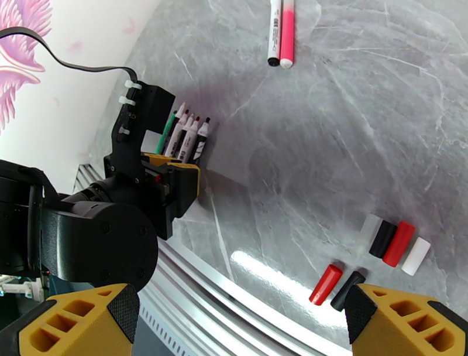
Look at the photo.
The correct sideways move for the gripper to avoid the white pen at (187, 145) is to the right.
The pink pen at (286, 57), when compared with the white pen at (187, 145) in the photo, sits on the right.
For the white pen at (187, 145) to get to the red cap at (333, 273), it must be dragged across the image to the right.
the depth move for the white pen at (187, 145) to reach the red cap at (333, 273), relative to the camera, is closer
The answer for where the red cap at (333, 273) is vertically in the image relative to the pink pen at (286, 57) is down.
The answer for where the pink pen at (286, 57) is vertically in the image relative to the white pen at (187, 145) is up.
